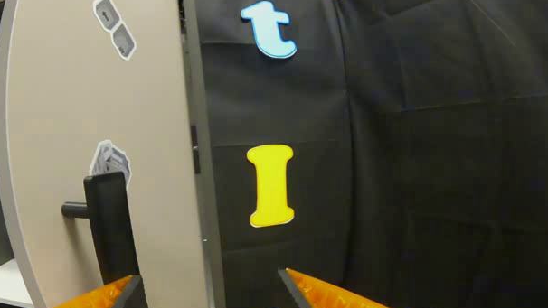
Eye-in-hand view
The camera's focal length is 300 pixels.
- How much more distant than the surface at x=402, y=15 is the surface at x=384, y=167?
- 174 mm
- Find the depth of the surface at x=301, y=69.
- 1038 mm
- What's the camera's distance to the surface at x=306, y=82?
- 1042 mm
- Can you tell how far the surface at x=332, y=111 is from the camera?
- 1077 mm
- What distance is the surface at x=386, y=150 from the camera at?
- 955 mm
